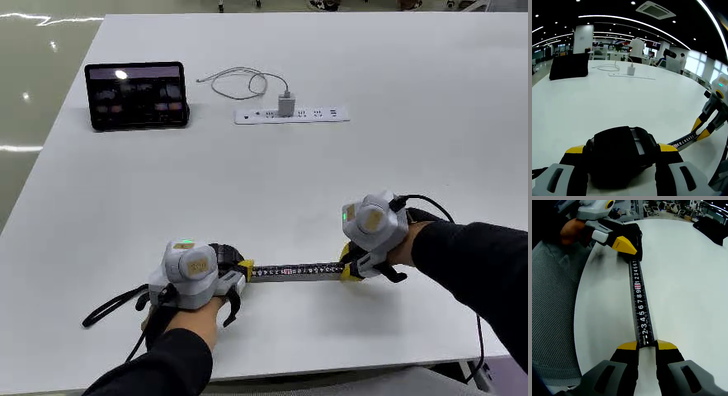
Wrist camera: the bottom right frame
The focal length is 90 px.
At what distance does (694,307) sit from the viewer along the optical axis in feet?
0.406

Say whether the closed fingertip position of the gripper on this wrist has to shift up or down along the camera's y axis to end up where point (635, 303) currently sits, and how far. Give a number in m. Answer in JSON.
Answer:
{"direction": "up", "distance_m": 0.056}

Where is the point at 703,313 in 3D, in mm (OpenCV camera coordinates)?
(132, 27, 115)

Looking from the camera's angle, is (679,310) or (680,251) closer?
(679,310)

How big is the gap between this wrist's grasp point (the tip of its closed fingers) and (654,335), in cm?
1.2

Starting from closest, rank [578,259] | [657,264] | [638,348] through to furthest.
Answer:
[638,348] < [657,264] < [578,259]

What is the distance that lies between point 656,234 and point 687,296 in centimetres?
26.0

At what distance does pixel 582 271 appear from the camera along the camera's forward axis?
24.3 centimetres

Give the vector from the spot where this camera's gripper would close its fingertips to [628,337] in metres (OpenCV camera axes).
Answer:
(-0.030, -0.001, 0.008)

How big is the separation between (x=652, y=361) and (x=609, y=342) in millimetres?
77

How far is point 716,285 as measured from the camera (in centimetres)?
12.7

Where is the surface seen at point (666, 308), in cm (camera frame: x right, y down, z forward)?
(6.1, 1.7, 13.6)

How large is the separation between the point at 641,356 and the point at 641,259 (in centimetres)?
19.5

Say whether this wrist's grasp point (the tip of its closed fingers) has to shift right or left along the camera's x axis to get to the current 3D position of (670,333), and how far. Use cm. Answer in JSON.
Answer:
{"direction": "right", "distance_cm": 3.7}

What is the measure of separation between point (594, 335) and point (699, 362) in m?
0.196

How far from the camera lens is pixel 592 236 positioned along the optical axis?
0.431 ft

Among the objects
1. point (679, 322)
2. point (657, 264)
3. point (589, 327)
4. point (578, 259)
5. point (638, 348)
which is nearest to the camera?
point (638, 348)

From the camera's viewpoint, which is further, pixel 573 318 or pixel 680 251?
pixel 680 251

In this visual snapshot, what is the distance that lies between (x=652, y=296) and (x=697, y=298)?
0.295 ft

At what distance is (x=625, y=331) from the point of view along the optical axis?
0.441 ft

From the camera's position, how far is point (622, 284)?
6.87 inches

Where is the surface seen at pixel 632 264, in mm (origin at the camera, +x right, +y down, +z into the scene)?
(4, -73, 176)

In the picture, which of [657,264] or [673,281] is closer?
[673,281]

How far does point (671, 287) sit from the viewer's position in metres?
0.150

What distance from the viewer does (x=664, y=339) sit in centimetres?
11.6

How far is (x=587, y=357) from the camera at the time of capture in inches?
4.99

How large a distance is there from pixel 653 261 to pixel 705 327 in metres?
0.180
